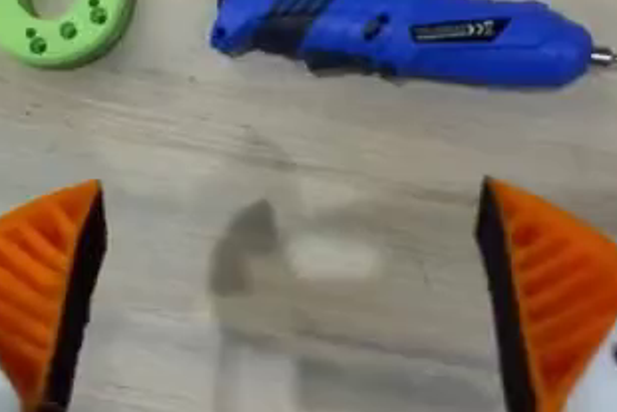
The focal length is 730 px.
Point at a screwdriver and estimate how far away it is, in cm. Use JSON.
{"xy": [403, 24], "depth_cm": 38.1}
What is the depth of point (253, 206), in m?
0.419
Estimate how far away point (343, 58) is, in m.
0.399
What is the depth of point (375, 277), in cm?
41.2
